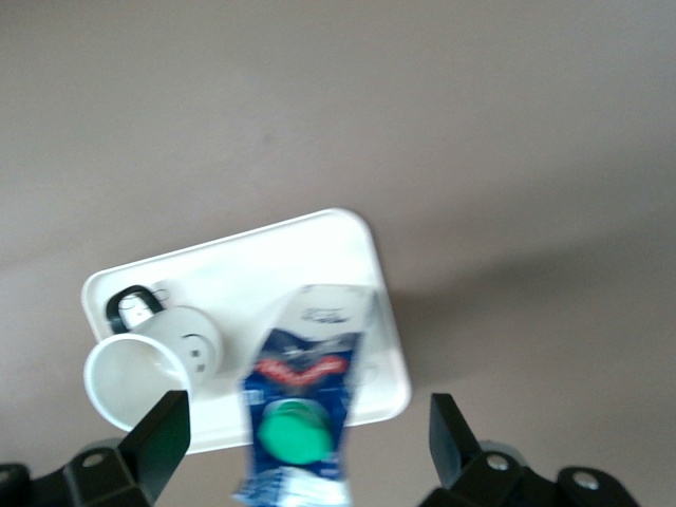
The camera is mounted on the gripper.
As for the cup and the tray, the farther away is the tray.
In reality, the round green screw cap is 35 mm wide.
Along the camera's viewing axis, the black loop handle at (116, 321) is 372 mm out.
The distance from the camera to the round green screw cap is 214 mm.
